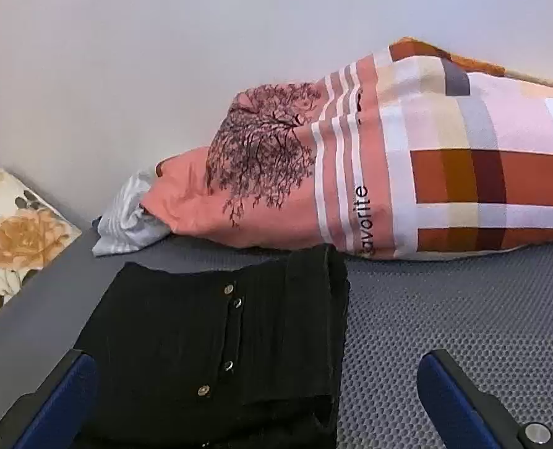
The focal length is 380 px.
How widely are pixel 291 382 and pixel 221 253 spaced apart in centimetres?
28.3

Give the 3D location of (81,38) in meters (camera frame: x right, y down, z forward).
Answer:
(-0.341, -0.338, 0.558)

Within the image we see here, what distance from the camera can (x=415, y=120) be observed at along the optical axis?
35.1cm

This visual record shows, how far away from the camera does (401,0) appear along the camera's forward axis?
0.410m

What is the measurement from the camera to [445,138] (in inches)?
13.15

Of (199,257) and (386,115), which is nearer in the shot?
(386,115)

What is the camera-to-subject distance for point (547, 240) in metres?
0.328

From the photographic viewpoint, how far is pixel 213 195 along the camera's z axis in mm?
477

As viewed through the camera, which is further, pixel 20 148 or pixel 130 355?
pixel 20 148

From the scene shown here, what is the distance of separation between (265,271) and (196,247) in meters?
0.207

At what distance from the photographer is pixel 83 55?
1.889ft

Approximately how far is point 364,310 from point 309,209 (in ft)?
0.371

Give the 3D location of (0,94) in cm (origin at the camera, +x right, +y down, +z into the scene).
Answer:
(-63.5, -31.2, 67.7)

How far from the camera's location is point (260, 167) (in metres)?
0.440

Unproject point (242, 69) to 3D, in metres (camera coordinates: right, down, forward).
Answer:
(-0.047, -0.226, 0.522)

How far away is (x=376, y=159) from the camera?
35.7cm

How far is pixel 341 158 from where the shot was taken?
1.235 feet

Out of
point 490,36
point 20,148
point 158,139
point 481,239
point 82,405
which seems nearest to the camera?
point 82,405

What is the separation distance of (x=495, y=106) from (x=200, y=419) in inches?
15.37

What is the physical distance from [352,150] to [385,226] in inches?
3.24

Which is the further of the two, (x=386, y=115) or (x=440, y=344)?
(x=386, y=115)

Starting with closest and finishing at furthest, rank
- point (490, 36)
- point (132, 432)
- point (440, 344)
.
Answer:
point (132, 432)
point (440, 344)
point (490, 36)

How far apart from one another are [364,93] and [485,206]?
19.0cm
